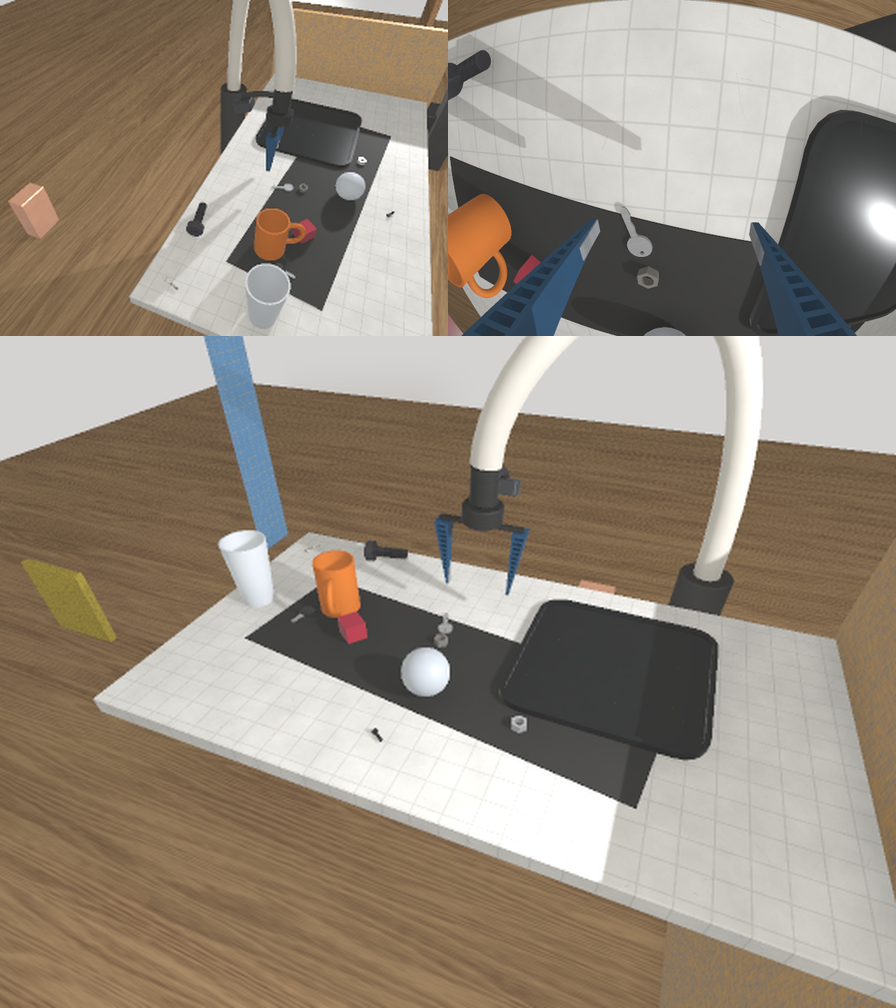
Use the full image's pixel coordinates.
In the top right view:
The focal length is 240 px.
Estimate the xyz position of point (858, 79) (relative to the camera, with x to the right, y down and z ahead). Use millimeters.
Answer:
(150, -73, 143)

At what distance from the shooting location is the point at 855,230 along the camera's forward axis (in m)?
0.180

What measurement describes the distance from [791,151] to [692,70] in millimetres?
98

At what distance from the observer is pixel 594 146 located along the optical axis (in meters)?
0.186

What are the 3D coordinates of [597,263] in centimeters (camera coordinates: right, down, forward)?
(-7.7, 9.6, 22.4)

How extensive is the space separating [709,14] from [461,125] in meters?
0.278

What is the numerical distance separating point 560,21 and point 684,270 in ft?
0.805

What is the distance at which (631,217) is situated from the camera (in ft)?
0.662

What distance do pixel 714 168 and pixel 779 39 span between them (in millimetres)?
111

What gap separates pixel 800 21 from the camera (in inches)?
5.40

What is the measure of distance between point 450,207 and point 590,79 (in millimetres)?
293

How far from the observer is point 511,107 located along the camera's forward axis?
0.602 feet

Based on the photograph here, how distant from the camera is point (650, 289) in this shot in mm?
229

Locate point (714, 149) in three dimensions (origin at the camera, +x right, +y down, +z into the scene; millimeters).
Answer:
(32, -14, 177)

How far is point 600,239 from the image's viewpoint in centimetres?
21.4

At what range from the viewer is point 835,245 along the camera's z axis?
18.8 cm

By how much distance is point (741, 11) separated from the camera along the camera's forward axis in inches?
5.57

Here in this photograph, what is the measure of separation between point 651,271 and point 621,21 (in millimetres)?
216
